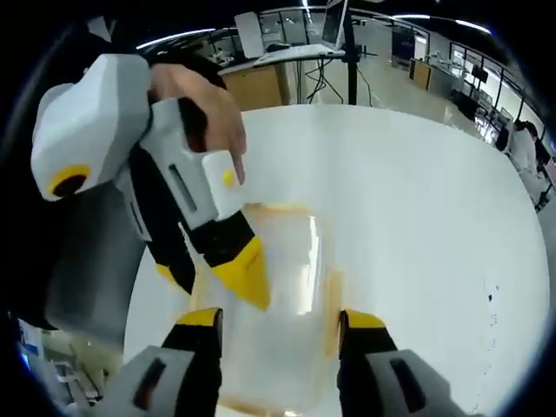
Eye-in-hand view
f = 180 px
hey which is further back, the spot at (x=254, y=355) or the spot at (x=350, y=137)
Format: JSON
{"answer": "spot at (x=350, y=137)"}
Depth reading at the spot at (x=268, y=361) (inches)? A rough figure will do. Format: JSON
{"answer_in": 6}
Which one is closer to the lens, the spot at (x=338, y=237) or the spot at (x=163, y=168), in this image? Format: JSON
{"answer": "spot at (x=163, y=168)"}
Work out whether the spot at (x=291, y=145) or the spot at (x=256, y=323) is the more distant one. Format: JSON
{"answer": "spot at (x=291, y=145)"}
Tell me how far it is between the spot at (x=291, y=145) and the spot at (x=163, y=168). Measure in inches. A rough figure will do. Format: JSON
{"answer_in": 12}
